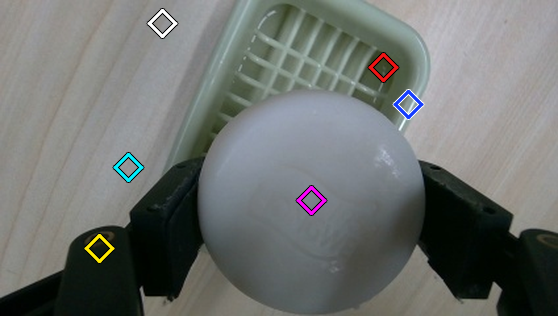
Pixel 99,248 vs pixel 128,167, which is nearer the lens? pixel 99,248
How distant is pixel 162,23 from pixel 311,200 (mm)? 118
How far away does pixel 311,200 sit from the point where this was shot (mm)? 73
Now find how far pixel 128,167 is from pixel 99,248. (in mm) 95
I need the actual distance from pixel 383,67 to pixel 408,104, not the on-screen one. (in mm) 28
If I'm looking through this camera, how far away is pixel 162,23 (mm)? 137
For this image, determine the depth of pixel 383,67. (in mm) 138
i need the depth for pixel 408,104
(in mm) 121
